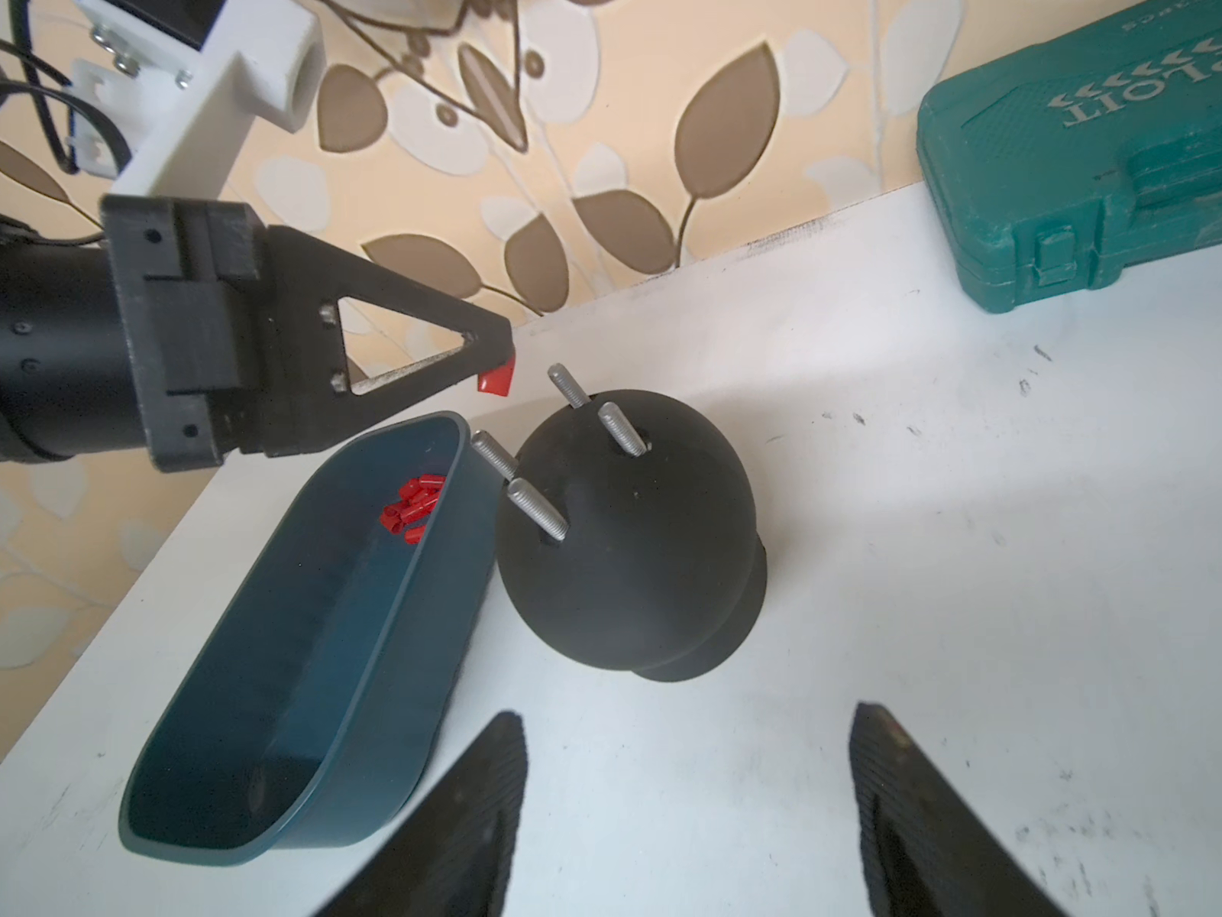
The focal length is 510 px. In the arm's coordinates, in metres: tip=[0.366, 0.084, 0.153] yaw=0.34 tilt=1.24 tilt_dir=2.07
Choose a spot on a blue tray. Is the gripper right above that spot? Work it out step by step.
Blue tray: at (283, 756)
Spot straight below the gripper: (840, 851)
Error right in the image: about -0.345 m
Error up in the image: about 0.058 m
Image right, in the arm's axes = (cos(yaw), sin(yaw)) = (cos(0.34), sin(0.34)) = (0.943, 0.333)
Image up, in the arm's axes = (-sin(yaw), cos(yaw)) = (-0.333, 0.943)
Move = error right * image right + error up * image up = -0.345 * (0.943, 0.333) + 0.058 * (-0.333, 0.943) = (-0.345, -0.060) m
Target = tip + move = (0.366, 0.084) + (-0.345, -0.060) = (0.021, 0.024) m
Distance to move = sqrt((-0.345)^2 + (-0.060)^2) = 0.350 m
Lined up (within 0.02 m)? 0.350 >= 0.02, so no
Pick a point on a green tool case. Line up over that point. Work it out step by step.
Green tool case: at (1200, 122)
Spot straight below the gripper: (840, 851)
Error right in the image: about 0.239 m
Error up in the image: about 0.255 m
Image right, in the arm's axes = (cos(yaw), sin(yaw)) = (cos(0.34), sin(0.34)) = (0.943, 0.333)
Image up, in the arm's axes = (-sin(yaw), cos(yaw)) = (-0.333, 0.943)
Move = error right * image right + error up * image up = 0.239 * (0.943, 0.333) + 0.255 * (-0.333, 0.943) = (0.140, 0.320) m
Target = tip + move = (0.366, 0.084) + (0.140, 0.320) = (0.506, 0.404) m
Distance to move = sqrt(0.140^2 + 0.320^2) = 0.349 m
Lined up before the move (within 0.02 m)? 0.349 >= 0.02, so no
